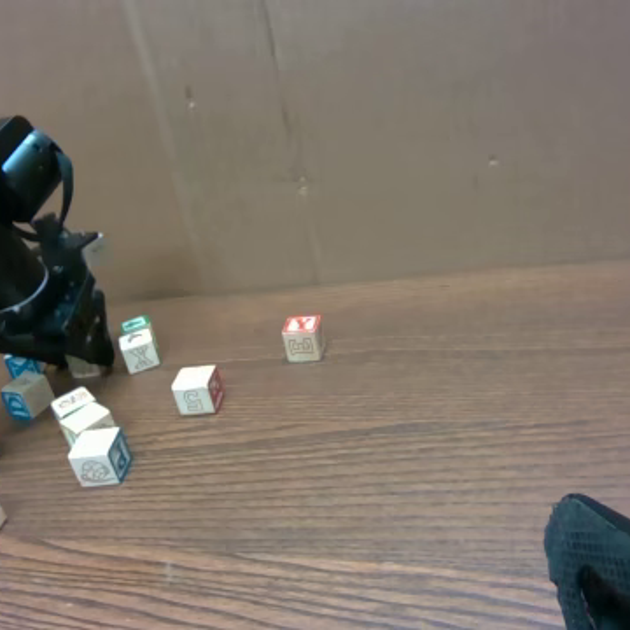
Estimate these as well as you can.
Q: To approach the small pale cube near (100, 457) from its side facing toward the gripper, should you come in from the right or left, in the camera's view?
A: right
Q: If this photo were printed on thin paper and viewed from the front, which side would the small pale cube near (100, 457) be on, right or left?
A: left
